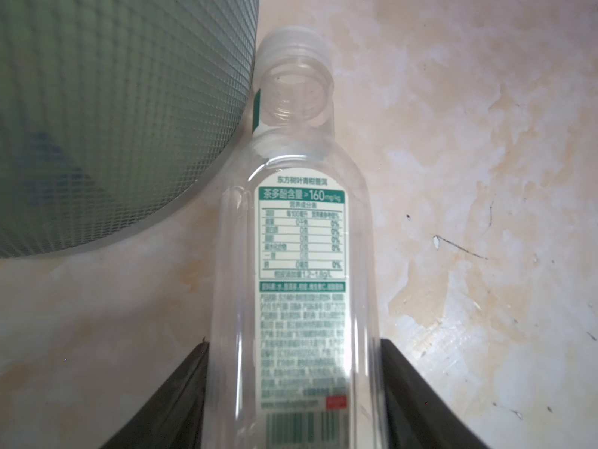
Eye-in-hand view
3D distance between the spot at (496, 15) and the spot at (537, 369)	23.7 cm
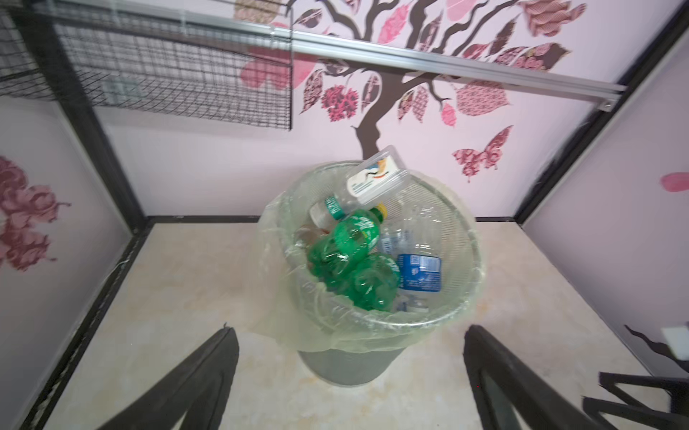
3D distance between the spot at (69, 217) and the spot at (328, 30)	57.2 cm
